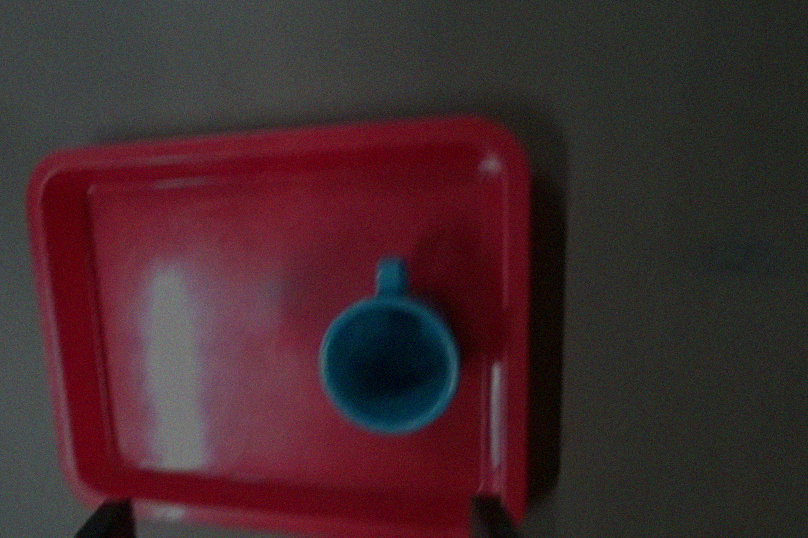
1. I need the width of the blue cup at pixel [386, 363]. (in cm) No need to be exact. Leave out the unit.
8
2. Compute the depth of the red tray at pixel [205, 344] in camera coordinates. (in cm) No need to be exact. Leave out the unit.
41
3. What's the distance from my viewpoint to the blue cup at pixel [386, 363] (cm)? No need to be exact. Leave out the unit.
37
